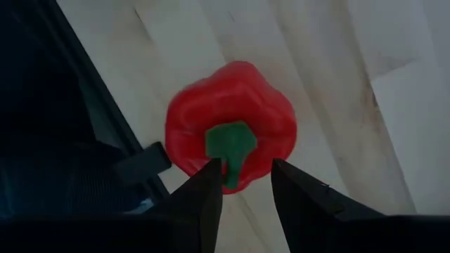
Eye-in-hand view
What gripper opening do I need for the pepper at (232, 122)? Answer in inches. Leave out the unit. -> 2.6
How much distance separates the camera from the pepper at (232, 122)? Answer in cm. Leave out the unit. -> 11.6
